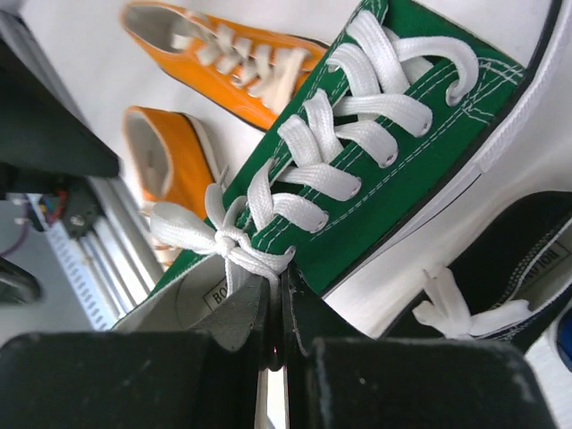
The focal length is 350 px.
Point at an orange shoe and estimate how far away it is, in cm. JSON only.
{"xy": [167, 142], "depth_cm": 31.3}
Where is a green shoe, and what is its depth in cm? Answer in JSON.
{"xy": [416, 100], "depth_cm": 11.2}
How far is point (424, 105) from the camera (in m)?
0.112
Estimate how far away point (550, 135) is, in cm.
23.3
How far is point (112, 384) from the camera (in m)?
0.031
